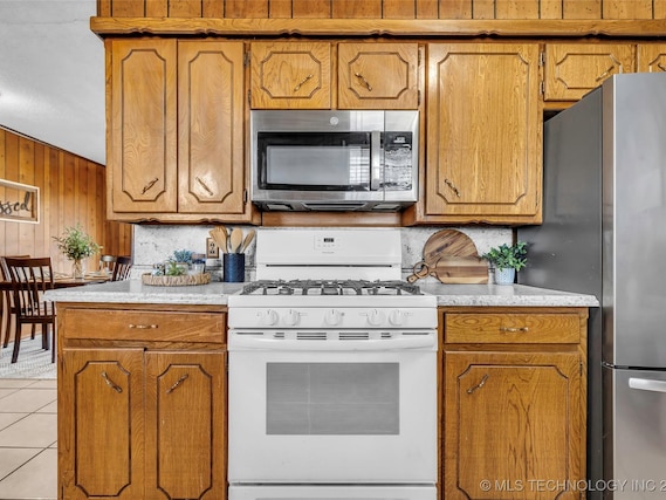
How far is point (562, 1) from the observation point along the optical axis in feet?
6.88

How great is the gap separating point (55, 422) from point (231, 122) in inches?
84.6

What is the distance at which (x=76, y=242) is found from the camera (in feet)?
14.7

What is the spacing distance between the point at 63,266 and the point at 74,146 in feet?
5.57

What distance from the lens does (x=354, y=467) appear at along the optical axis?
1632mm

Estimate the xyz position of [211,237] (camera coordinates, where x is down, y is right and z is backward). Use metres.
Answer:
(-0.07, -0.65, -2.21)

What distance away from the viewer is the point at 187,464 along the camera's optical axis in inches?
64.2

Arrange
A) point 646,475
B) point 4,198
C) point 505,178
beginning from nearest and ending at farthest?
1. point 646,475
2. point 505,178
3. point 4,198

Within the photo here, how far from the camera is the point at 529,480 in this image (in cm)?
167

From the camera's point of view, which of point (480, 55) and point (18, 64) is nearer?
point (480, 55)

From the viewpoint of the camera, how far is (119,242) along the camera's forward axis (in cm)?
756

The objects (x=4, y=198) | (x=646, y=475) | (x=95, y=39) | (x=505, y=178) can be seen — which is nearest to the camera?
(x=646, y=475)

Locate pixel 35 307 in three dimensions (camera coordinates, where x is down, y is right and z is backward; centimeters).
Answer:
(55, -286, -392)

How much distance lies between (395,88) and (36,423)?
287 cm

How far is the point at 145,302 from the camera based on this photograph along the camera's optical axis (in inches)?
64.6

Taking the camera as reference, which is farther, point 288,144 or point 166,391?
point 288,144

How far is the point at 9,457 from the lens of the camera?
2133 millimetres

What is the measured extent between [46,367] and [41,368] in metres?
0.04

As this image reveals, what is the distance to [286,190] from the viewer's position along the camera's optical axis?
6.52ft

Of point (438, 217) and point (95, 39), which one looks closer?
point (438, 217)

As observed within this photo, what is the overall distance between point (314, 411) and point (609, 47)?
7.12 ft

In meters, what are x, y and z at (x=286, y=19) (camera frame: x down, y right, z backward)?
(-1.09, -0.22, -1.96)

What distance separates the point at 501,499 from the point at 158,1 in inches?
106
